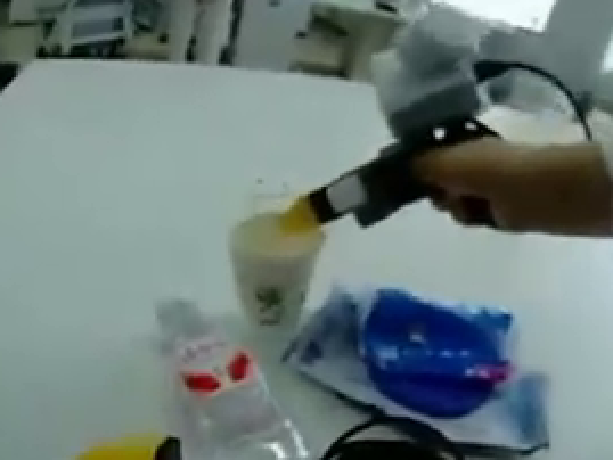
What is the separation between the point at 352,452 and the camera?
0.307 meters

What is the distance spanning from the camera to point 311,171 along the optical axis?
699 mm

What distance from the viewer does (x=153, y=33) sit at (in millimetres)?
2974

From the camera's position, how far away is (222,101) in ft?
2.949

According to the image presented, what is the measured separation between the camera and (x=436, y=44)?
0.283 metres

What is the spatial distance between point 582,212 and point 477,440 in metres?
0.187

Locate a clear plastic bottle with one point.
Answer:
(229, 406)

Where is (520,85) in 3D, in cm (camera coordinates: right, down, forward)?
(103.6, -73.4, 216.0)

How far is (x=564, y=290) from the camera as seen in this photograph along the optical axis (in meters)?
0.545

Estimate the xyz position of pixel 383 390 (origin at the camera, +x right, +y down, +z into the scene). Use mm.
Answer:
(58, 127, 365)

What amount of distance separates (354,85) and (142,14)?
2492 mm

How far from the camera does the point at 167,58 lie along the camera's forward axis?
2752 mm

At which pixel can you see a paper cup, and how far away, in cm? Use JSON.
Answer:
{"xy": [270, 265], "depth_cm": 35.1}

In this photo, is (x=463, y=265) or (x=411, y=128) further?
(x=463, y=265)

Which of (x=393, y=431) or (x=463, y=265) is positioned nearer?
(x=393, y=431)

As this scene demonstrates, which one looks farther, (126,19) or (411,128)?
(126,19)

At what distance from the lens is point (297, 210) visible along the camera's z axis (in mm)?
374

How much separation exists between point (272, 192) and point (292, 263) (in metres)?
0.285

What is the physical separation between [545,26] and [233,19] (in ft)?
7.183

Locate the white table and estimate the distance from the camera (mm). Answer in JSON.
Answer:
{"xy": [35, 247], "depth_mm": 447}
